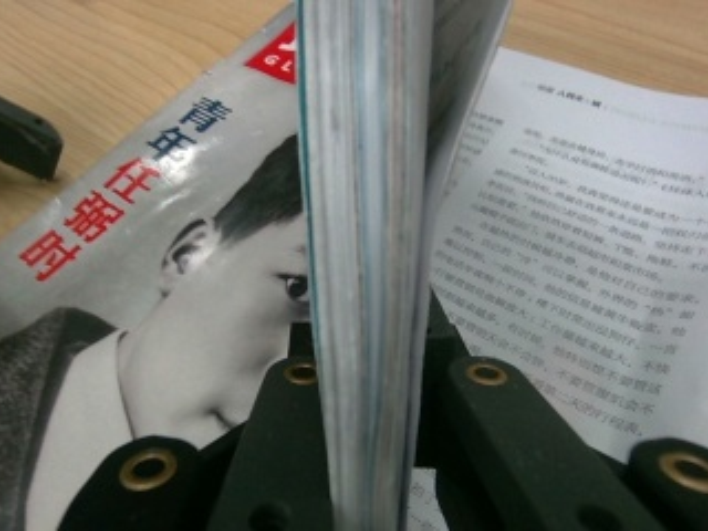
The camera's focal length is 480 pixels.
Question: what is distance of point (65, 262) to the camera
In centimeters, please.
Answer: 15.8 cm.

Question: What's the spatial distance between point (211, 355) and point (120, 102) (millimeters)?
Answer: 141 mm.

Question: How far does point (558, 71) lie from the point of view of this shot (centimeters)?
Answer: 19.6 cm.

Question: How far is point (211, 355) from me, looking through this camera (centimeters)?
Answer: 13.3 cm.

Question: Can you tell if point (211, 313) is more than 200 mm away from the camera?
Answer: No.

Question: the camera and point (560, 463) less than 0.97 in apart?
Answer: No.

